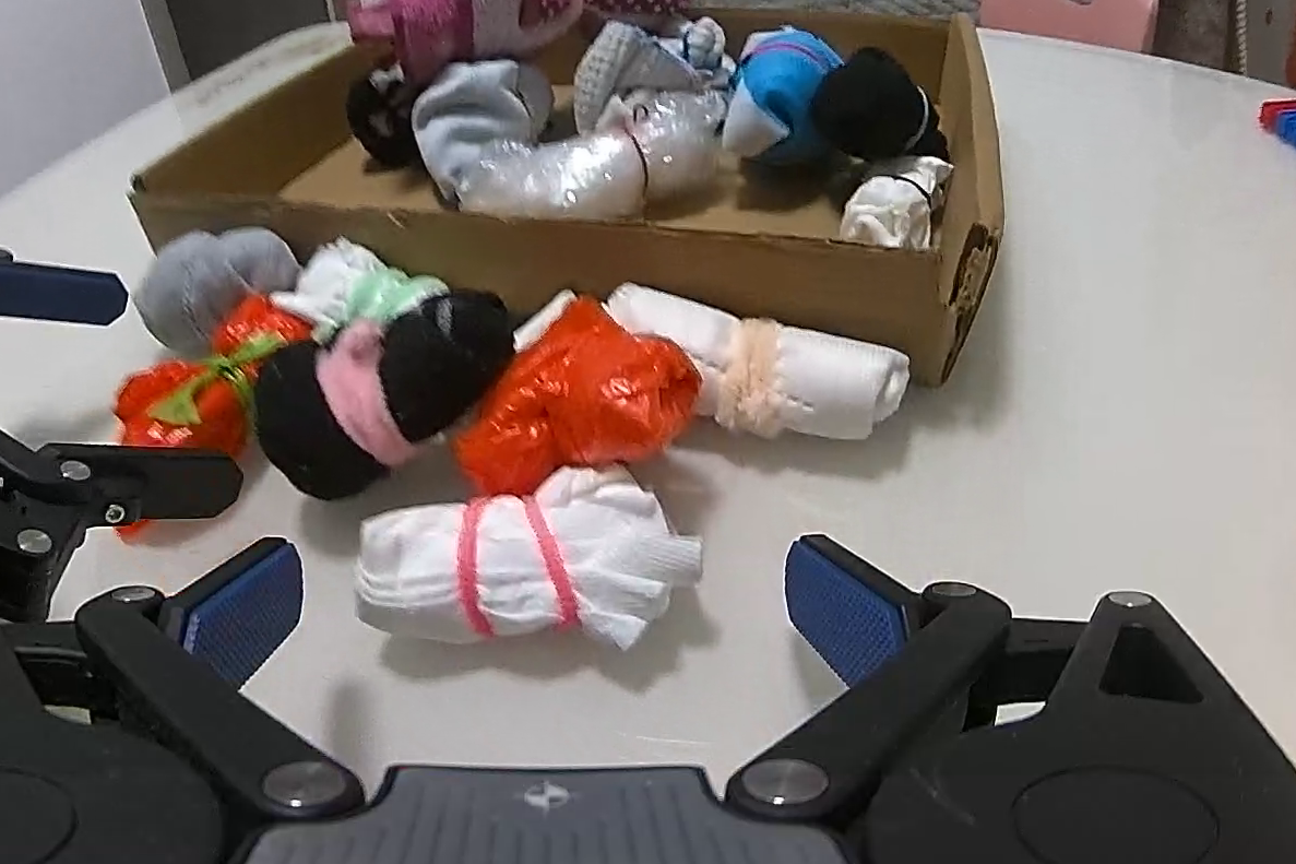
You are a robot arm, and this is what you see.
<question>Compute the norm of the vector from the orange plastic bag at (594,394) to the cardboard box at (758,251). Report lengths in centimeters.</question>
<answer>6.0 cm</answer>
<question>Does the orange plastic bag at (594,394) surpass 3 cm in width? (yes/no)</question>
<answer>yes</answer>
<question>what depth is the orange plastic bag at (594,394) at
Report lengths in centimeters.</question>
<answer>17.2 cm</answer>
